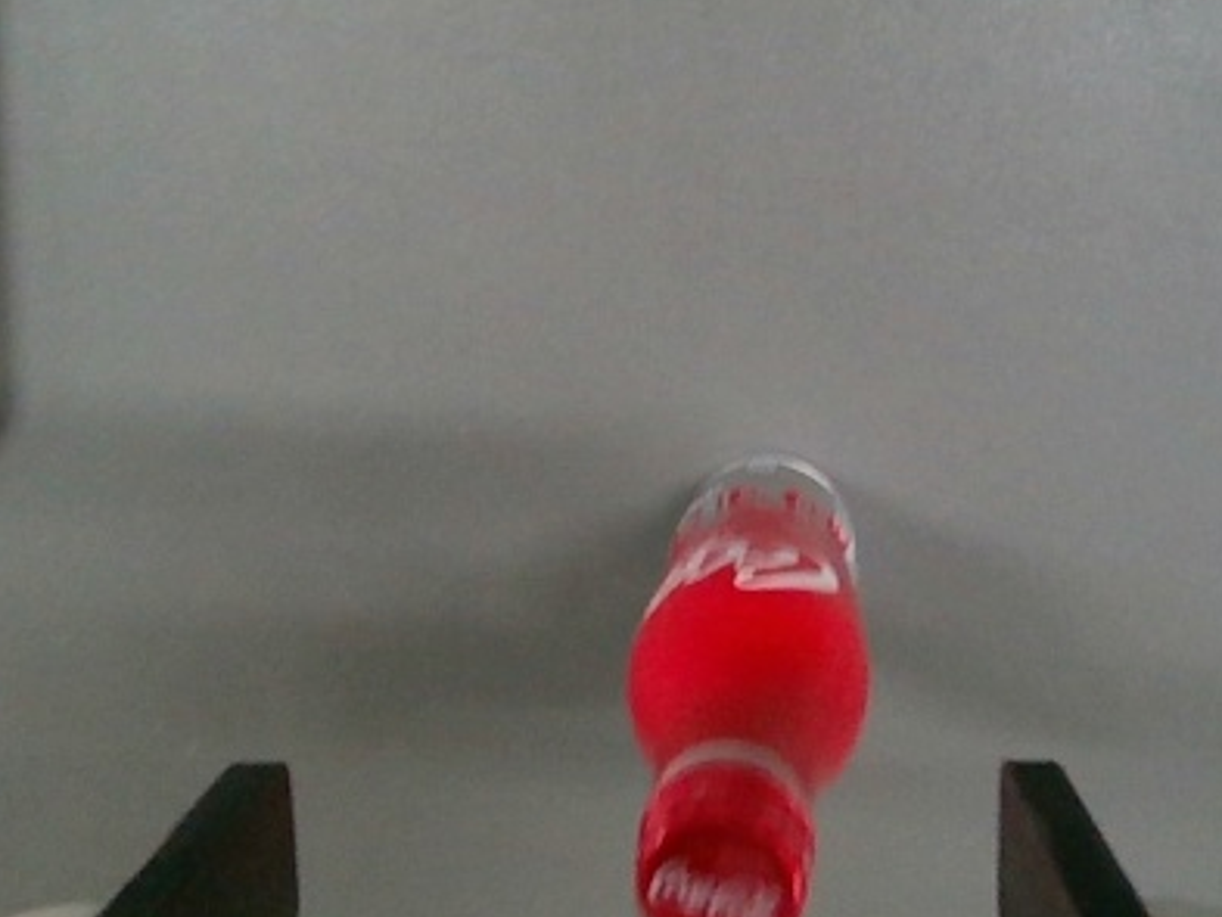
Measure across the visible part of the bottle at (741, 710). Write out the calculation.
True span ≈ 4.4 cm
Endpoints: (632, 710), (862, 710)
Apparent span = 862 - 632 = 230 px
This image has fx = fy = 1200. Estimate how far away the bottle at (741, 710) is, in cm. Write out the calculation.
Depth = focal length × true span / apparent span = 1200 × 4.4 / 230 = 23.0 cm
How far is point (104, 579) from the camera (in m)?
0.373
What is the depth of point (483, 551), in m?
0.363
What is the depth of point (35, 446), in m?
0.367
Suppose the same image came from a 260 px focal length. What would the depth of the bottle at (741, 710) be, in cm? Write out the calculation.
Depth = focal length × true span / apparent span = 260 × 4.4 / 230 = 5.0 cm
